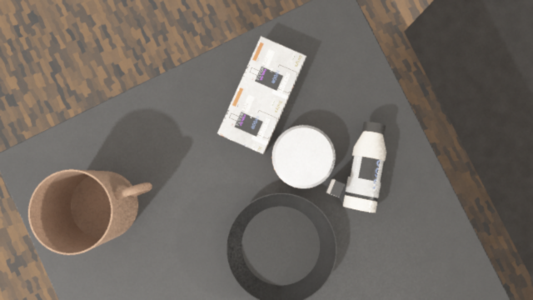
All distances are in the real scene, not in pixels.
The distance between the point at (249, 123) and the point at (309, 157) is 9 cm.
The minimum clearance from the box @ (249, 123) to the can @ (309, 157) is 1 cm.
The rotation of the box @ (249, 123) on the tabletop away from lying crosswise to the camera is 66 deg.
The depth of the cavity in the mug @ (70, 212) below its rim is 10 cm.
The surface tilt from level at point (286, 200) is 54 deg.
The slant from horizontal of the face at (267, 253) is 0 deg.
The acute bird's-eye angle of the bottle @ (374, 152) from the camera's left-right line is 79 deg.
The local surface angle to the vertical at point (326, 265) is 35 deg.
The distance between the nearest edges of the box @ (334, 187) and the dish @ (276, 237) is 2 cm.
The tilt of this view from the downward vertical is 3 deg.
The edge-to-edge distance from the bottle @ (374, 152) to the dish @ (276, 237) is 3 cm.
